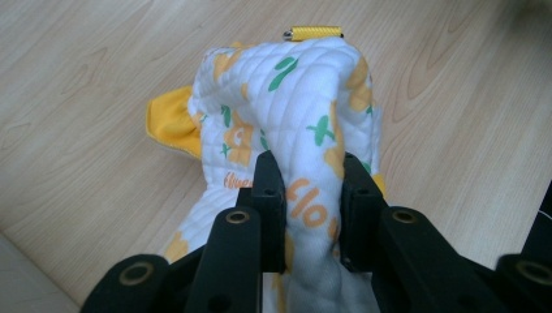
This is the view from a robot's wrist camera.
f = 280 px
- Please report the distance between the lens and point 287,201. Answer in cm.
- 8.4 centimetres
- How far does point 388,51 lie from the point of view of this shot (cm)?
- 27.2 centimetres
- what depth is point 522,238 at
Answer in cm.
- 22.3 centimetres
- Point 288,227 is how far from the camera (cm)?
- 8.3 centimetres
